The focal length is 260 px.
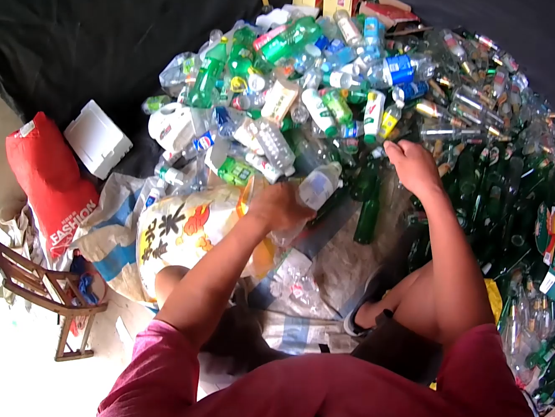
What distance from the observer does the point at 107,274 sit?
0.76 metres

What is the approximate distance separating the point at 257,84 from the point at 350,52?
37.7cm

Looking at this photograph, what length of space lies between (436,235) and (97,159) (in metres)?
1.20

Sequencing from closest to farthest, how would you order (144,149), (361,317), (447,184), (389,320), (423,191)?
(423,191) → (389,320) → (361,317) → (447,184) → (144,149)

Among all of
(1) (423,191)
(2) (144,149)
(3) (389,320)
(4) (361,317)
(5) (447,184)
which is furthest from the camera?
(2) (144,149)

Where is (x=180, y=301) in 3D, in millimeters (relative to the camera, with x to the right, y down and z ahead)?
(-148, 142, 355)

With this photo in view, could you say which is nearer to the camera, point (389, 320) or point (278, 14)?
point (389, 320)

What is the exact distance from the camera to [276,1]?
1.22 m

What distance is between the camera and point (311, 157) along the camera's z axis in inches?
39.03

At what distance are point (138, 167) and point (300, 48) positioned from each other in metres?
0.90

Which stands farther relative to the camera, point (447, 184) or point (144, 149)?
point (144, 149)

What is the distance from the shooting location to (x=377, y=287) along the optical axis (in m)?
0.77

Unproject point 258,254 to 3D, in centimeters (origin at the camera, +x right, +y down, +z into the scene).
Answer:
(-5.1, 12.5, 69.4)

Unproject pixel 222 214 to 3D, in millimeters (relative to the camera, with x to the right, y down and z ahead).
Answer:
(-146, 17, 672)

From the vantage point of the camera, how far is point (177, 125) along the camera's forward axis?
95.2cm

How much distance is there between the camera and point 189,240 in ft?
2.24

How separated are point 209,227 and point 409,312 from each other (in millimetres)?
520

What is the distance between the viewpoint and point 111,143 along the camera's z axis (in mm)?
915

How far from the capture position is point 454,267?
318mm

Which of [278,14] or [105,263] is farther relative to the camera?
[278,14]

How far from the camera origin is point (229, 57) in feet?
3.01

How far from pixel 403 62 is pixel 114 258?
1.27m

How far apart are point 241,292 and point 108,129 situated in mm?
873
